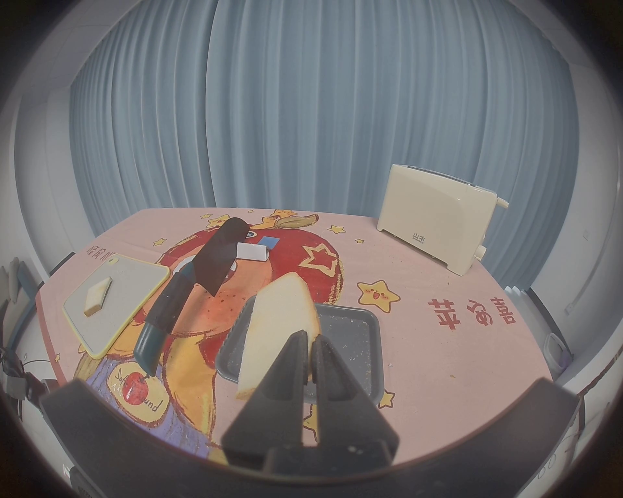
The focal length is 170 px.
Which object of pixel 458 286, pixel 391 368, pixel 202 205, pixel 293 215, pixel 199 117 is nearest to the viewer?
pixel 391 368

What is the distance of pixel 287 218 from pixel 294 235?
0.310ft

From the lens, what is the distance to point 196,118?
70.0 cm

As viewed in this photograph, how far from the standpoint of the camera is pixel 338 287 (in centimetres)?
23.7

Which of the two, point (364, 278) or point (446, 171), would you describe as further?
point (446, 171)

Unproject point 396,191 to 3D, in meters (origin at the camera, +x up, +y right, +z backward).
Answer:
(0.122, 0.176, -0.320)

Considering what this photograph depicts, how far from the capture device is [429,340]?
0.526 ft

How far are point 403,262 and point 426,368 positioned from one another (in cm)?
19.3

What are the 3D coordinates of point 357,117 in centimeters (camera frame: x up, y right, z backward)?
(64.6, 21.9, -67.8)

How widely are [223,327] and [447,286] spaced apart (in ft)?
1.109

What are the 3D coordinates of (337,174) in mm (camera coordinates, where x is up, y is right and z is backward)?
(400, 137, -852)

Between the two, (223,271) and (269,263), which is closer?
(223,271)

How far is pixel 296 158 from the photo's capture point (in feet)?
2.745

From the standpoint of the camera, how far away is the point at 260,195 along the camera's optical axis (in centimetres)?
99.5

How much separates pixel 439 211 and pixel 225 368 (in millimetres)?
384

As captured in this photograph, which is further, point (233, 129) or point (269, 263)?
point (233, 129)

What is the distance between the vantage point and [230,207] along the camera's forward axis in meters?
1.019

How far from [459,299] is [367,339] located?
7.13 inches

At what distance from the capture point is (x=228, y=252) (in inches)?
9.77

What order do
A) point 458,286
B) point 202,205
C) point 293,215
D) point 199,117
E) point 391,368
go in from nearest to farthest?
point 391,368 → point 458,286 → point 293,215 → point 199,117 → point 202,205

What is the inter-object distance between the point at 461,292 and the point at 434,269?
67 millimetres

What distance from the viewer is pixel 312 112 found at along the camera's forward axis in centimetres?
69.4

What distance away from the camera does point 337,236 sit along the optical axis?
0.363 metres
